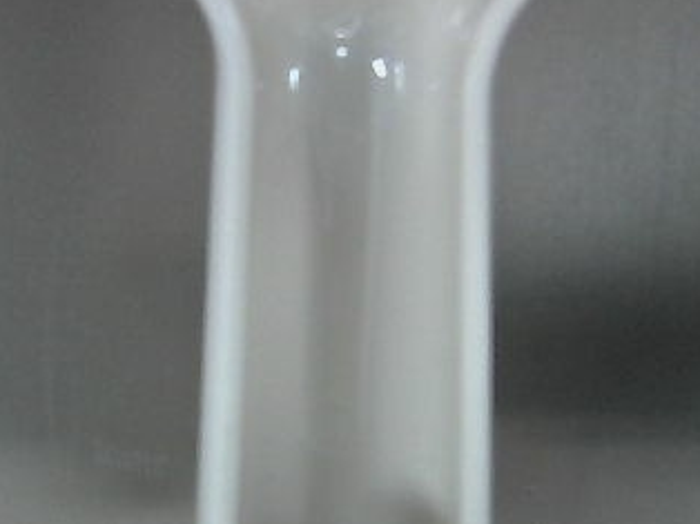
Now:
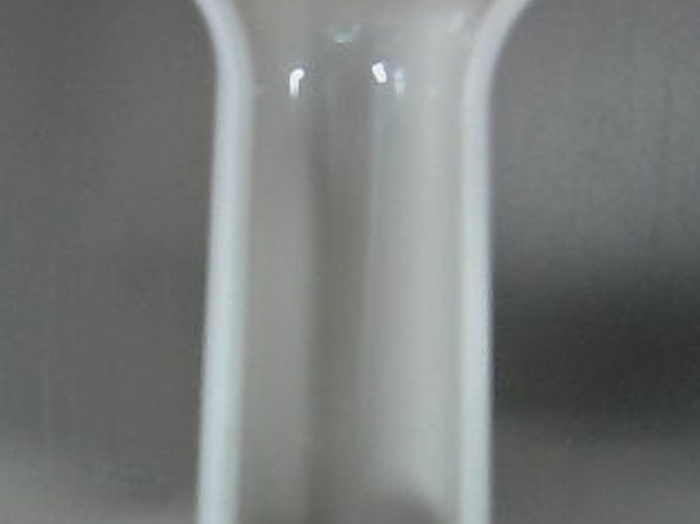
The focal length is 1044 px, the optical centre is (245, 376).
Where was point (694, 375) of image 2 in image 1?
[699, 355]
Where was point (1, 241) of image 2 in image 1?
[1, 222]
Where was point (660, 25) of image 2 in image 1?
[665, 2]
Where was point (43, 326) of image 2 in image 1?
[44, 307]
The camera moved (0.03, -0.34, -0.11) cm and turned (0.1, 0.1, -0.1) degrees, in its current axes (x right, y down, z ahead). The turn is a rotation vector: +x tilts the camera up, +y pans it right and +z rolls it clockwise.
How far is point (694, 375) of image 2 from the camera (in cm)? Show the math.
Match in image 1: (699, 355)
Lens distortion: small
Corrected for the turn = (699, 355) rotated by (-0.1, -0.1, 0.1) degrees = (697, 358)
Disparity in y = 358 - 375 = -17 px
Pixels from centre = 358 - 376 = -18 px
Depth = (focal length * move down - pixels from centre * move ahead) / disparity = (1044 * (-0.34) - (-18) * (-0.11)) / (-17) = (-354.96 - 1.98) / (-17) = -356.94 / (-17) = 21.0 cm
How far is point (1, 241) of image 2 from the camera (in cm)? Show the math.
Match in image 1: (1, 222)
Lens distortion: small
Corrected for the turn = (1, 222) rotated by (-0.1, -0.1, 0.1) degrees = (-1, 223)
Disparity in y = 223 - 241 = -18 px
Pixels from centre = 223 - 376 = -153 px
Depth = (focal length * move down - pixels from centre * move ahead) / disparity = (1044 * (-0.34) - (-153) * (-0.11)) / (-18) = (-354.96 - 16.83) / (-18) = -371.79 / (-18) = 20.7 cm
